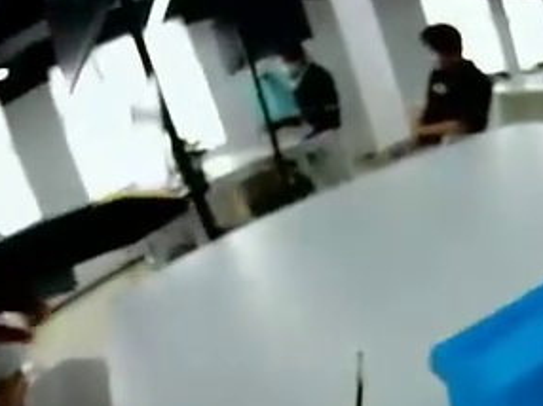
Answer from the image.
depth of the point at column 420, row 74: 3.944 m
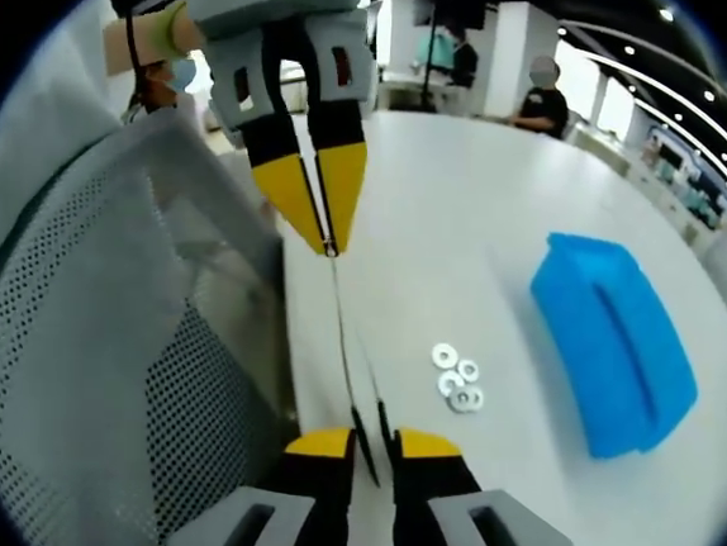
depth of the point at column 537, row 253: 0.239 m
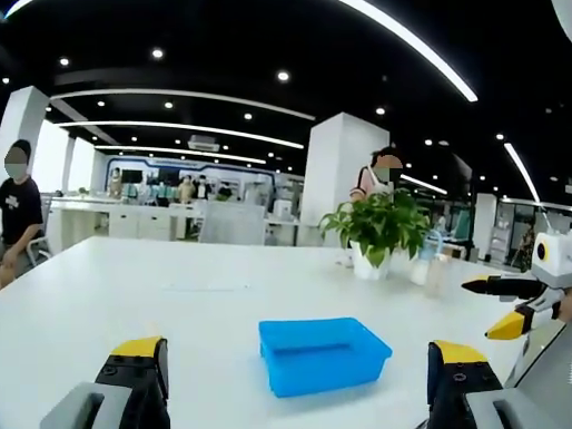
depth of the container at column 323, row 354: 0.331 m
